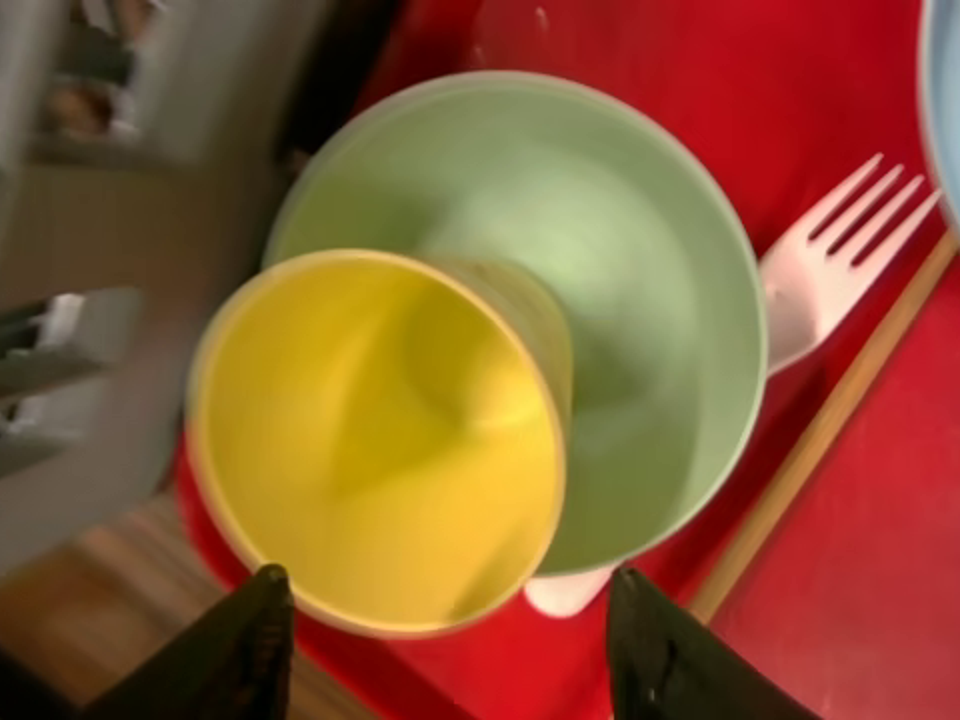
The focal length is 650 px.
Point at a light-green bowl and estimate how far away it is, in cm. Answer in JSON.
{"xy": [501, 167], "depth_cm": 16.0}
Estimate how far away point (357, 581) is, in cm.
13.8
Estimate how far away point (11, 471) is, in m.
0.174
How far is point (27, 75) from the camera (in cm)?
10.5
